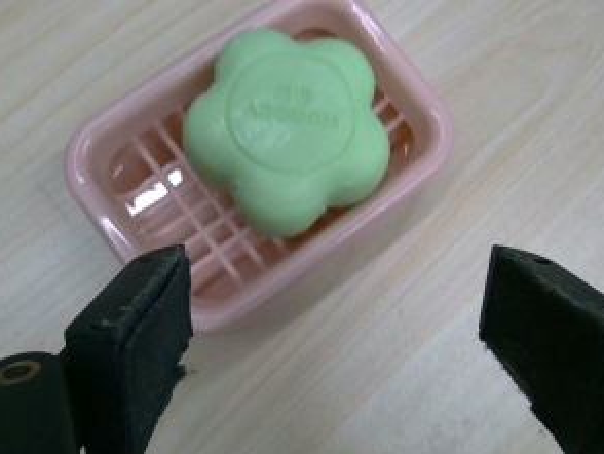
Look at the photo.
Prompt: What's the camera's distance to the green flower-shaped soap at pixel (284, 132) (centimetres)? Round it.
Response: That's 13 cm.

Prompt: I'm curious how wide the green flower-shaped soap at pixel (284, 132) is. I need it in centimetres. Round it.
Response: Roughly 7 cm.

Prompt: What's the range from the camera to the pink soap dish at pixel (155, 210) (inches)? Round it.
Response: About 7 in from the camera.

